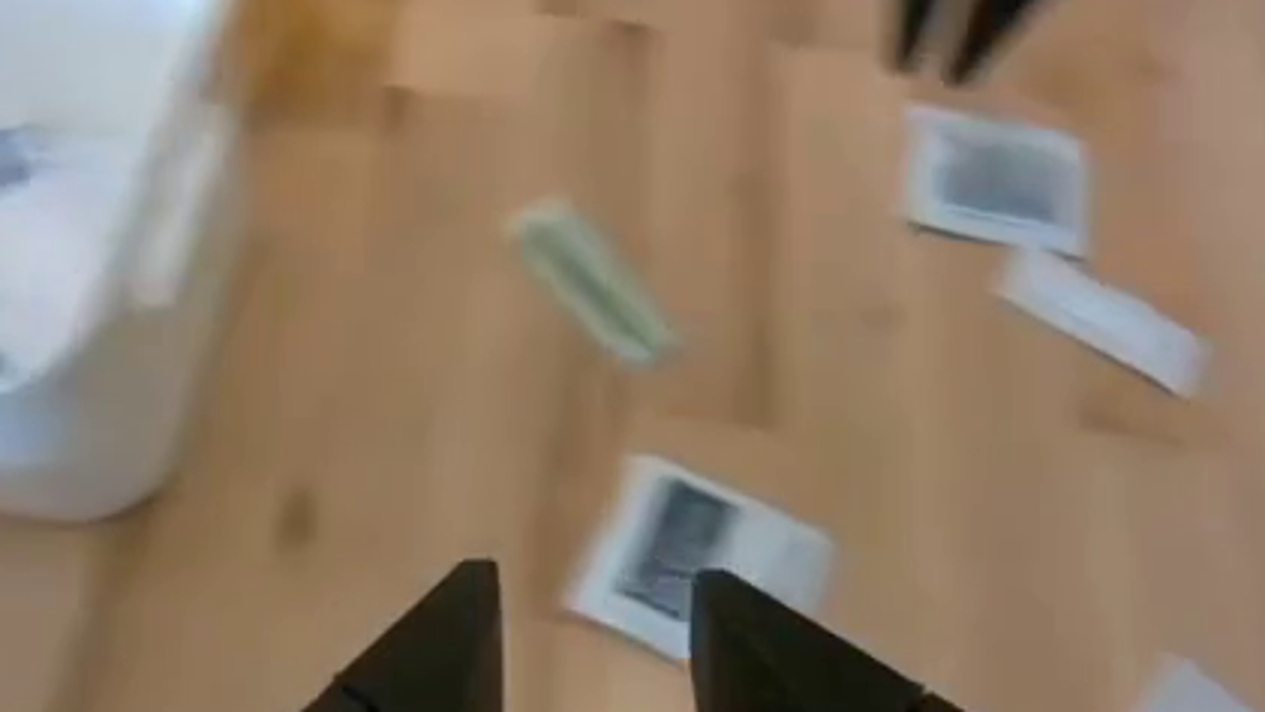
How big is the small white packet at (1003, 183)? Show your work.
Physical size: about 5.9 cm
Opposite edges: (907, 164), (1084, 199)
Size in the image = sqrt((1084 - 907)^2 + (199 - 164)^2) = 180 px
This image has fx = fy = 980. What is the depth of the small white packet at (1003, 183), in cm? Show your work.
Depth = focal length * physical size / size in the image = 980 * 5.9 / 180 = 32.1 cm
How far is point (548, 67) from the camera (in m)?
0.331
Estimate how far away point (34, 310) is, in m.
0.267
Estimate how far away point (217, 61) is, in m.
0.235
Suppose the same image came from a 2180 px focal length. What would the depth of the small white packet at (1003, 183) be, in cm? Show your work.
Depth = focal length * physical size / size in the image = 2180 * 5.9 / 180 = 71.5 cm
